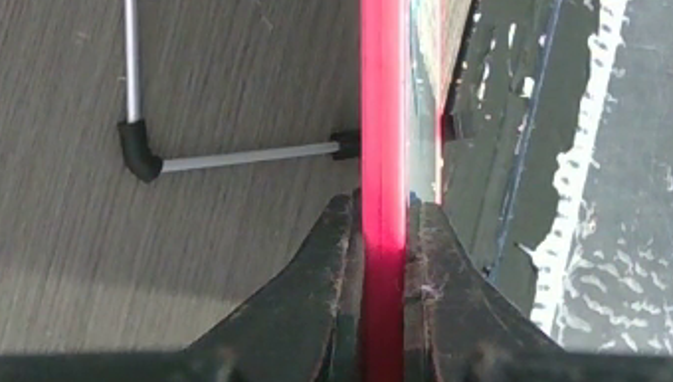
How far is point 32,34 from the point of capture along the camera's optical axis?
31.7cm

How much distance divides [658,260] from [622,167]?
0.282 ft

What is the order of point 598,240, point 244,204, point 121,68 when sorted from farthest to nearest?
point 598,240 > point 244,204 > point 121,68

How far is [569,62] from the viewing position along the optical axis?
1.656 ft

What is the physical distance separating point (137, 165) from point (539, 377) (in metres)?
0.33

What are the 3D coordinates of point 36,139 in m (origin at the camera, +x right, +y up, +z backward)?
(-0.111, 0.020, -0.325)

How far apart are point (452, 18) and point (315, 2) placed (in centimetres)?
8.9

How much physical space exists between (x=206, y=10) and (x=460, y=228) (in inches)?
7.59

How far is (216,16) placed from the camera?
0.36 meters

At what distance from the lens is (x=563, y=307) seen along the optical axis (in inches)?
21.11

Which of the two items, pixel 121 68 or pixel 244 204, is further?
pixel 244 204

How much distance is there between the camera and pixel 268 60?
14.90 inches

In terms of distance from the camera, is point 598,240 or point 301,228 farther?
point 598,240

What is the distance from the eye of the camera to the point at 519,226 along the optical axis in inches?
19.59

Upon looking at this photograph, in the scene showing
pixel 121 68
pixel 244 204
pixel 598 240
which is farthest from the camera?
pixel 598 240

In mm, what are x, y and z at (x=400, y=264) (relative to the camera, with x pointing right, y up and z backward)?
(9, -9, -112)

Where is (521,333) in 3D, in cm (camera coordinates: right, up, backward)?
(1.9, -1.5, -9.0)

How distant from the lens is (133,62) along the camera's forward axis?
0.34m

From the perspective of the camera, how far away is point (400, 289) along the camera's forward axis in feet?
0.33

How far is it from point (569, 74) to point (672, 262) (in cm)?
18.8

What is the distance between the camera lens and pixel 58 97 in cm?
32.7

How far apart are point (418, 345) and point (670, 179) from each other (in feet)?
1.82
